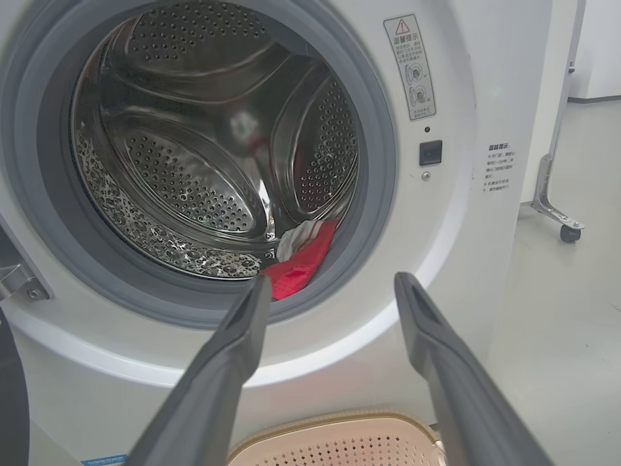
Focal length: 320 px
Query: Camera-to-point (42, 87) range?
Result: 0.243 metres
Query: Estimate depth: point (409, 42).
Result: 0.246 metres
Query: Find the distance between point (42, 87) and point (409, 42).
Result: 0.282 metres
Query: Between point (443, 75) and point (392, 96), how far is it?
Result: 0.044 metres
Query: How far does the camera sit from point (443, 75)?
Result: 0.259 metres
Query: Looking at this photo, what's the depth of point (392, 96)?
Result: 0.266 metres
Query: How far back is point (497, 238) relative to point (372, 61), as seen by the camera?
Result: 0.077 metres
Query: Need depth of point (337, 318) from the camera.
Result: 0.363 metres
